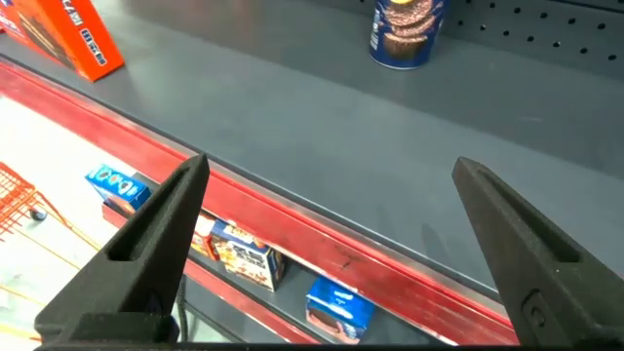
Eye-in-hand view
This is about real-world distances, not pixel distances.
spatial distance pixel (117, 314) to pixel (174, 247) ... 0.030 metres
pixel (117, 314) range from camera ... 0.062 metres
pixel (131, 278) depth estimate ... 0.071 metres
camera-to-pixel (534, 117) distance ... 0.276 metres
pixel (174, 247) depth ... 0.091 metres
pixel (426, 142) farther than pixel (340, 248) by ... 0.037 metres
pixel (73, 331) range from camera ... 0.059 metres
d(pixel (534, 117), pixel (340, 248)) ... 0.206 metres
